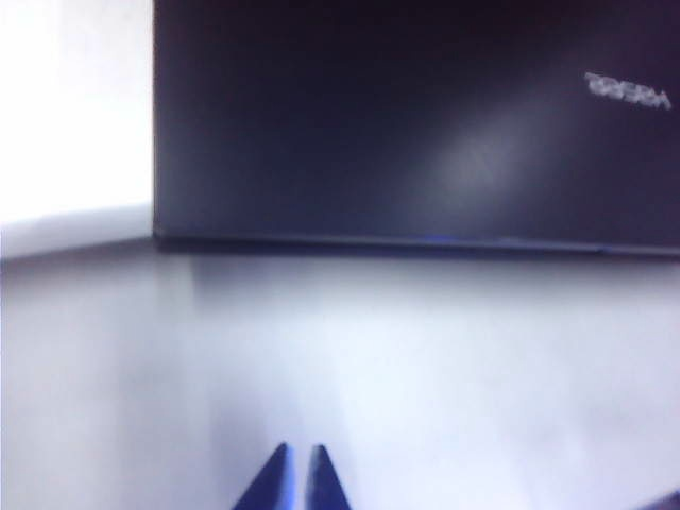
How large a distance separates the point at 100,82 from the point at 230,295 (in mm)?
82

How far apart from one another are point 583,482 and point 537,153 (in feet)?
0.460

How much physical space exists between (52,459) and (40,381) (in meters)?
0.023

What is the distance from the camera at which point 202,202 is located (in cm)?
11.4

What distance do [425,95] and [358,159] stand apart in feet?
0.132

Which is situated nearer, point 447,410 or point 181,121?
point 181,121

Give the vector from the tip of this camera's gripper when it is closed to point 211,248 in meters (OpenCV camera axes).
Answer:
(-0.024, -0.040, 0.022)

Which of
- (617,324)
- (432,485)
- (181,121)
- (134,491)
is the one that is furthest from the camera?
(617,324)

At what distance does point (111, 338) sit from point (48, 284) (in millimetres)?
27

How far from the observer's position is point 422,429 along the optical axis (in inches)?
7.35

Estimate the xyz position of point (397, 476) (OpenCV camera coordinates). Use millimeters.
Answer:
(18, 80, 176)

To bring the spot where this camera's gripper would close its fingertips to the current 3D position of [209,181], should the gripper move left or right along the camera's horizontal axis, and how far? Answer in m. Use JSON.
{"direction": "left", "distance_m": 0.025}

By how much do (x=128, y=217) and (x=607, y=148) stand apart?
0.167m

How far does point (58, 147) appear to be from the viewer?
0.126 metres

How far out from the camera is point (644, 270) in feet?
0.918

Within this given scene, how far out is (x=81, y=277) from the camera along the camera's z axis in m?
0.165

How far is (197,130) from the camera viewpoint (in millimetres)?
123

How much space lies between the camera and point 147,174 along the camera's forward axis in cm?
13.1

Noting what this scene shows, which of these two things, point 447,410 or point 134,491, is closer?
point 134,491

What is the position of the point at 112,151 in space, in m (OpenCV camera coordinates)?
(-0.064, -0.028, 0.131)

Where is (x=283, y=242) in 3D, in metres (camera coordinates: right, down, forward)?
(-0.016, -0.003, 0.120)

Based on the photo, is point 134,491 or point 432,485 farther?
point 432,485

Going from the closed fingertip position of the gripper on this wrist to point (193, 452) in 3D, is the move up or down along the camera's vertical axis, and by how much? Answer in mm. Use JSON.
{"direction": "down", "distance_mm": 25}

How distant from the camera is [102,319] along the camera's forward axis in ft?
0.532

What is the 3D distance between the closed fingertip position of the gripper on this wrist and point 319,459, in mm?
9

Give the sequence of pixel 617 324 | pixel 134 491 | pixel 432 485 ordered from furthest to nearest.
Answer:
pixel 617 324 > pixel 432 485 > pixel 134 491

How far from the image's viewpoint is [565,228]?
156 mm
